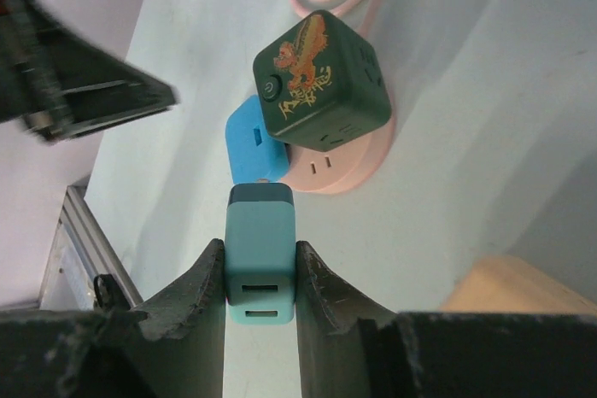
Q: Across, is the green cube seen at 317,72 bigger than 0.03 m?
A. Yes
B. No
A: A
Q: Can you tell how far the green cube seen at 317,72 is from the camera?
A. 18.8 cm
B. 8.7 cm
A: A
